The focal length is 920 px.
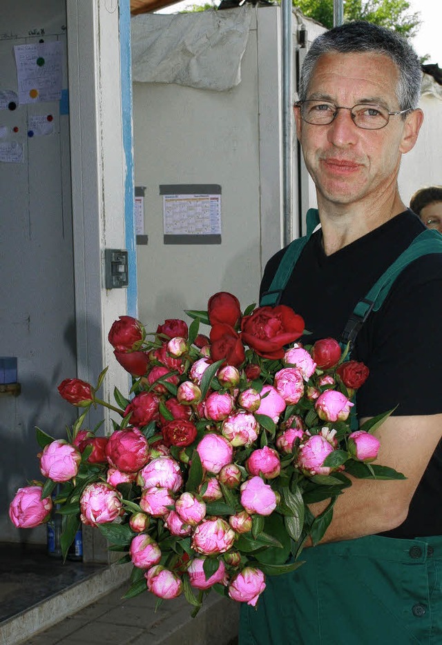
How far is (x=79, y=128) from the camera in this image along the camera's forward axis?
4012 millimetres

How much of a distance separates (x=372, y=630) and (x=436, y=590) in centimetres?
14

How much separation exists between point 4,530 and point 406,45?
3.31m

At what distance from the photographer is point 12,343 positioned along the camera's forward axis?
4375 millimetres

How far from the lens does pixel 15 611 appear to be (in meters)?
3.54

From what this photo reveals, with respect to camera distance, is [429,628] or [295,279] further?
[295,279]

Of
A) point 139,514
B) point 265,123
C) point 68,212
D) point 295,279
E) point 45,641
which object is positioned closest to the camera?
point 139,514

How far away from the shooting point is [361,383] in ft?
4.73

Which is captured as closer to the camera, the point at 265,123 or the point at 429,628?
the point at 429,628

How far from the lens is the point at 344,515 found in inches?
59.8

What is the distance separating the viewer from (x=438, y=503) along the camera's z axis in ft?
5.61

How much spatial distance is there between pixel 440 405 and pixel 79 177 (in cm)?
280

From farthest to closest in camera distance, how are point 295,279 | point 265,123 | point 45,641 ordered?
point 265,123
point 45,641
point 295,279

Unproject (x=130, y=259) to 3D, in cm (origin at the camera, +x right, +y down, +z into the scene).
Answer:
(-42, -29, 423)

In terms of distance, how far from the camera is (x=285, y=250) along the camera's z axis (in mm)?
2133

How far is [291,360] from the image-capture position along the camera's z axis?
1.41 metres

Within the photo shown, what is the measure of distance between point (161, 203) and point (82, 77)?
7.93ft

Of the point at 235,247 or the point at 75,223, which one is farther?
the point at 235,247

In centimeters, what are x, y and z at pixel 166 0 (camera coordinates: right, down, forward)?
(-48, -288, 818)

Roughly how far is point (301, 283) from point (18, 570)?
103 inches

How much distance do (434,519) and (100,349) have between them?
247cm

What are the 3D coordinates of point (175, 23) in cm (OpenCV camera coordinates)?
(-31, -203, 621)

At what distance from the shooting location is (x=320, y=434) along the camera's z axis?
139cm
